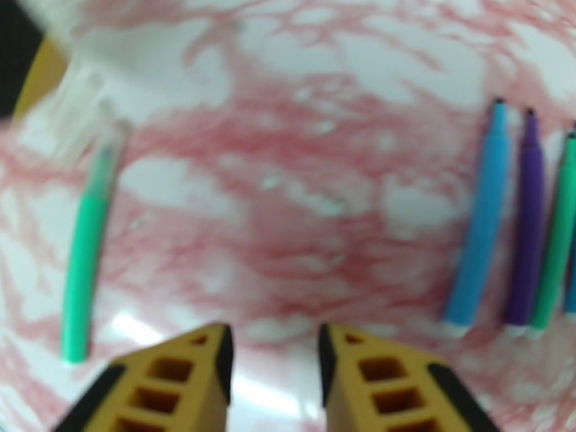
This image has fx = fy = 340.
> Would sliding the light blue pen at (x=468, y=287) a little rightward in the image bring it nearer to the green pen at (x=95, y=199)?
No.
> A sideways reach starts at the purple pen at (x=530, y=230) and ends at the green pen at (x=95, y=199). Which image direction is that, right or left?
Left.
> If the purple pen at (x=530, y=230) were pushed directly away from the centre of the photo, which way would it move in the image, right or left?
Right.
